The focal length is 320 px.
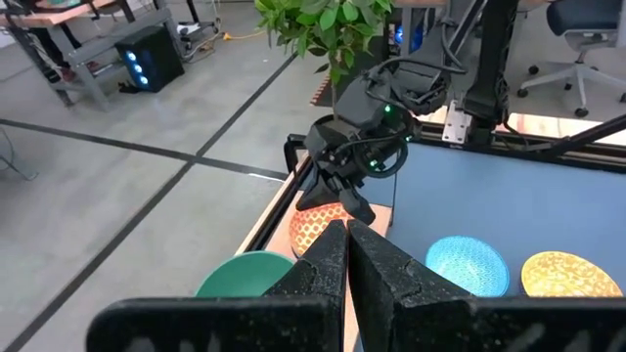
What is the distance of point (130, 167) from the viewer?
222.6 centimetres

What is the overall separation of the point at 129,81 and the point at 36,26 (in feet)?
2.811

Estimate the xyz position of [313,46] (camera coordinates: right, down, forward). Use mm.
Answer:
(-4, -218, 520)

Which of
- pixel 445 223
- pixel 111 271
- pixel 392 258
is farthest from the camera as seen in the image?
pixel 111 271

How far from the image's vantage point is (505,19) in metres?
0.529

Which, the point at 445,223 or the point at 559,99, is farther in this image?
the point at 559,99

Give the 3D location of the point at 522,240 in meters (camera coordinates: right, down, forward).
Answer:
(0.373, 0.110, 0.565)

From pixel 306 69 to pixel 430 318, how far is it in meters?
3.276

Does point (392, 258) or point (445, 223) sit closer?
point (392, 258)

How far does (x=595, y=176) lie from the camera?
25.43 inches

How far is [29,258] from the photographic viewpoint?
1708mm

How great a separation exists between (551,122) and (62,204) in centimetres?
254.8

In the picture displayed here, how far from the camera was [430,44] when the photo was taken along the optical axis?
43.8cm

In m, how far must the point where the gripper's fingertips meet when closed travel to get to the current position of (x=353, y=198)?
0.336

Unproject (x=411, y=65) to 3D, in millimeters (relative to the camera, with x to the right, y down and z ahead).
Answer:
(127, -152, 420)

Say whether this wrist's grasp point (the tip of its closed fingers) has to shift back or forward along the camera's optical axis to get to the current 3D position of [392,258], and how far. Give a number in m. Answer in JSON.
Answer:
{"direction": "back", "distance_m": 0.035}

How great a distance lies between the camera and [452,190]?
26.45 inches

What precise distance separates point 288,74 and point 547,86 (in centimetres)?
226.4

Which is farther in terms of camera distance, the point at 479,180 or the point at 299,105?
the point at 299,105

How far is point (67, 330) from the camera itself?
137.6 centimetres

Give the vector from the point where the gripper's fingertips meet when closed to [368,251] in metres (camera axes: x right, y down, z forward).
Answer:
(0.003, -0.001, -0.030)

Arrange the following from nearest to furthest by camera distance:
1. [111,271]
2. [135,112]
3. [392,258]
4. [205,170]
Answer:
[392,258] → [111,271] → [205,170] → [135,112]

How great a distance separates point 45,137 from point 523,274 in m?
3.481

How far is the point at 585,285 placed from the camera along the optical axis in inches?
16.53

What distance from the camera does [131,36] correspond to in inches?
113.91

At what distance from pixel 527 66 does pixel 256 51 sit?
9.115 feet

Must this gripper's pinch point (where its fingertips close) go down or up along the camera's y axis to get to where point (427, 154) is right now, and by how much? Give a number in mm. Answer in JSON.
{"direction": "up", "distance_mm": 77}
